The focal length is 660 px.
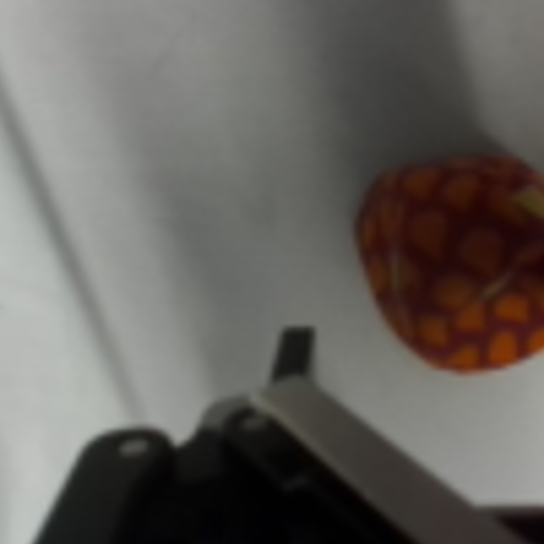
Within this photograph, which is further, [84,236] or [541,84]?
[84,236]

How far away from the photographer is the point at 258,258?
0.221 meters

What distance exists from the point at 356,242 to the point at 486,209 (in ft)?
0.185

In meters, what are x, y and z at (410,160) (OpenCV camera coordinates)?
(0.044, -0.036, 0.204)

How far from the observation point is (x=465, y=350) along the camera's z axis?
18.8cm

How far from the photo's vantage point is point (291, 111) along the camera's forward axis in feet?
0.667

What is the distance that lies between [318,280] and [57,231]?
0.086 m

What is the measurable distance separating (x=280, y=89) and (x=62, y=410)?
13.8cm

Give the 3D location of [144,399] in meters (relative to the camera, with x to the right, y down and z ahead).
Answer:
(-0.044, 0.045, 0.243)

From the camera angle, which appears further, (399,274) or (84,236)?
(84,236)

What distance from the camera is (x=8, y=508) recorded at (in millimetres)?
265

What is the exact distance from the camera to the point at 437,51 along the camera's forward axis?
192 mm

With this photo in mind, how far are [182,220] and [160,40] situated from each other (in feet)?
0.183

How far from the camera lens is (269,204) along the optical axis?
0.702 feet

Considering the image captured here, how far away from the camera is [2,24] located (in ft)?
0.670

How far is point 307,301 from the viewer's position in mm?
224

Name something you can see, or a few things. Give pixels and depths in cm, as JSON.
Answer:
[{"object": "red ball", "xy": [476, 263], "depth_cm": 17.0}]

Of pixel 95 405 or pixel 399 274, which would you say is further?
pixel 95 405
